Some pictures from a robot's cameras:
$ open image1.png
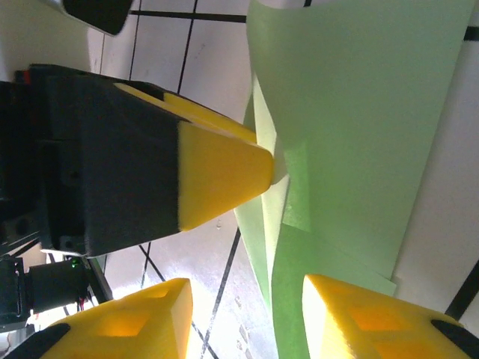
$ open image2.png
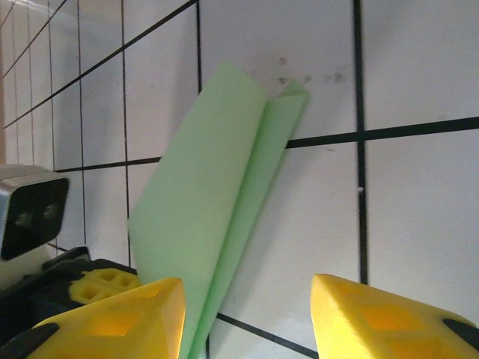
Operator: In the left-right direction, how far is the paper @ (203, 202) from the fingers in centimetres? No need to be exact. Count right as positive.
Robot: -2
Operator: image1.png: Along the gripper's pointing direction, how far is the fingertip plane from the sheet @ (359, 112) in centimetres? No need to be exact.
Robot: 5
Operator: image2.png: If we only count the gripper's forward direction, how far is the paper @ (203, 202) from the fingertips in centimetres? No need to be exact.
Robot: 6
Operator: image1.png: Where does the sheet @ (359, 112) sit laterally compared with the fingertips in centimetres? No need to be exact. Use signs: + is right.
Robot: 4
